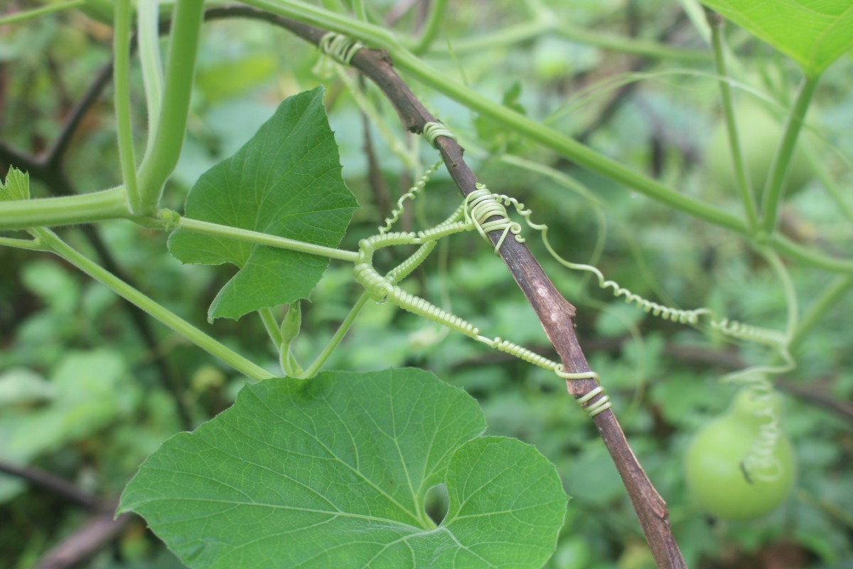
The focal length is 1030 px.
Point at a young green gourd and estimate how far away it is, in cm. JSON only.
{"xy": [741, 459], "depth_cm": 60.0}
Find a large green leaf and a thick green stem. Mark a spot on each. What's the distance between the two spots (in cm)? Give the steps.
Large green leaf: at (273, 206), depth ≈ 40.0 cm
Thick green stem: at (151, 306), depth ≈ 40.2 cm
Gap in the image plane ≈ 6.1 cm
Depth gap = 40.2 − 40.0 = 0.2 cm
Total distance = √(gap in the image plane² + depth gap²) = √(6.1² + 0.2²) = 6.1 cm
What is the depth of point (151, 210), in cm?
36.6
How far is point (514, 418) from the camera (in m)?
0.793
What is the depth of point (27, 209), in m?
0.353
